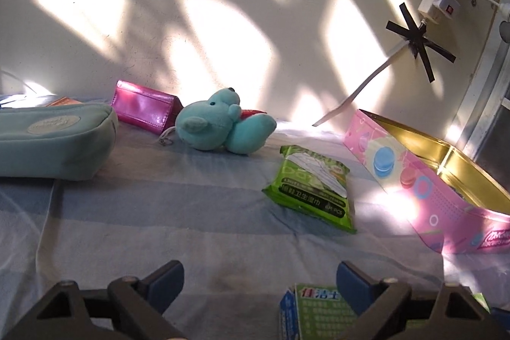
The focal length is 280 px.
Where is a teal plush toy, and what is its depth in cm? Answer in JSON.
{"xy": [213, 123], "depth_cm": 28.8}
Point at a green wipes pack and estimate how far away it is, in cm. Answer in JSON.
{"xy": [310, 183], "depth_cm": 27.4}
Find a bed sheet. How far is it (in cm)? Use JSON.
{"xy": [158, 203], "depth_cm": 22.6}
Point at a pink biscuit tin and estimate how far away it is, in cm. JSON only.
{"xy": [457, 209], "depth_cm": 25.4}
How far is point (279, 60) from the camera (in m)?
0.439
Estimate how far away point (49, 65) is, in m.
0.333
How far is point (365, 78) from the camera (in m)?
0.494
